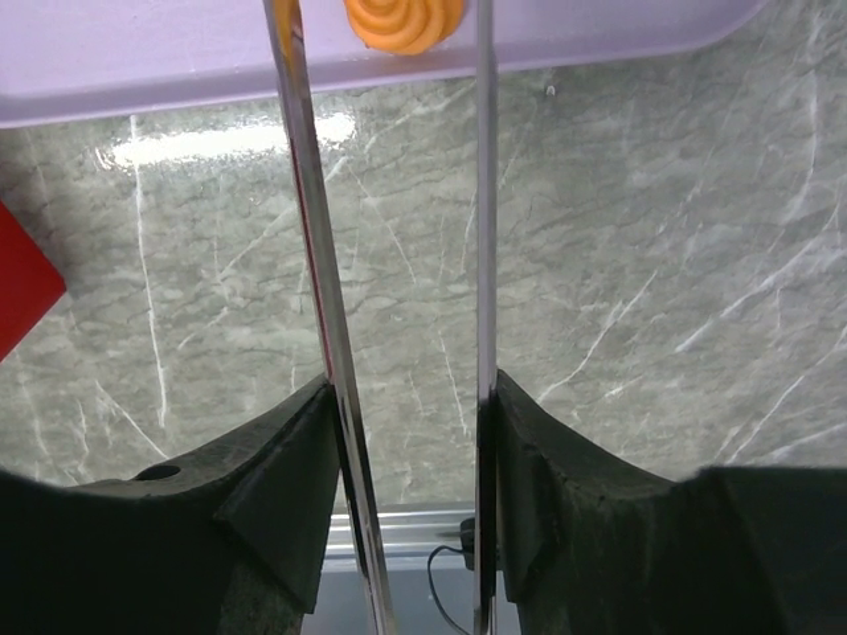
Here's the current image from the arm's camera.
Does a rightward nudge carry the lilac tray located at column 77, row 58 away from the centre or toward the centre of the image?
Toward the centre.
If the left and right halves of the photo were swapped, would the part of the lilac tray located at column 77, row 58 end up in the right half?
Yes.
